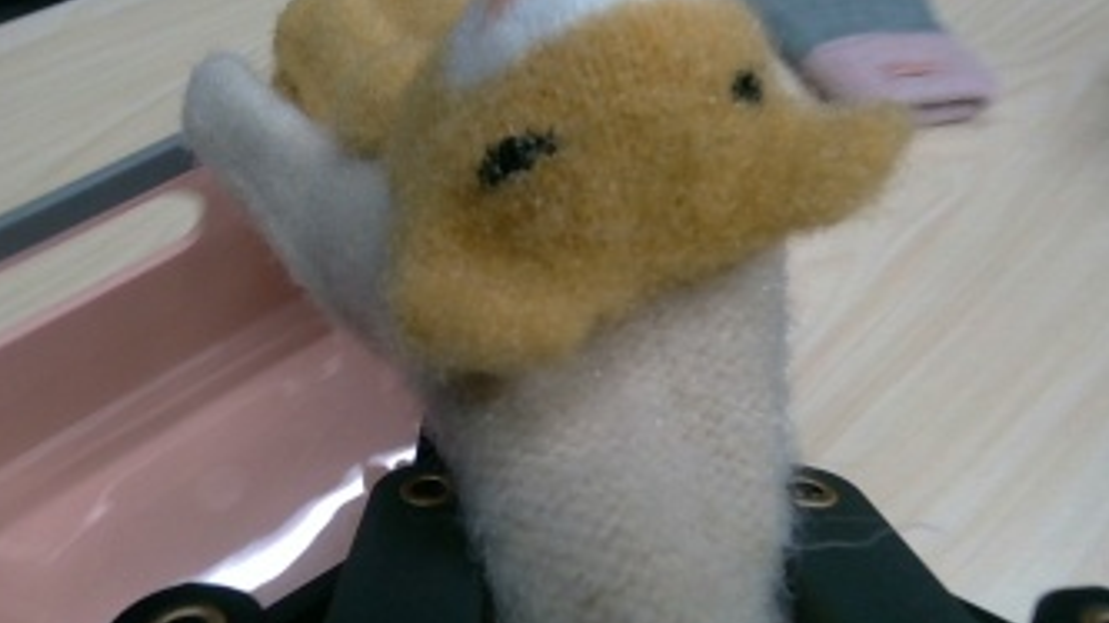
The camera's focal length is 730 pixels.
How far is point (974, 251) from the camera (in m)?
0.318
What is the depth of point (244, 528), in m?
0.240
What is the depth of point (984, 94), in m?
0.349
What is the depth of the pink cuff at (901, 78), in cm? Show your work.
True span ≈ 8.7 cm
Edge pixels: (807, 78), (990, 78)
Span in the image = 990 - 807 = 183 px
Distance from the camera = focal length · true span / span in the image = 730 · 8.7 / 183 = 34.7 cm
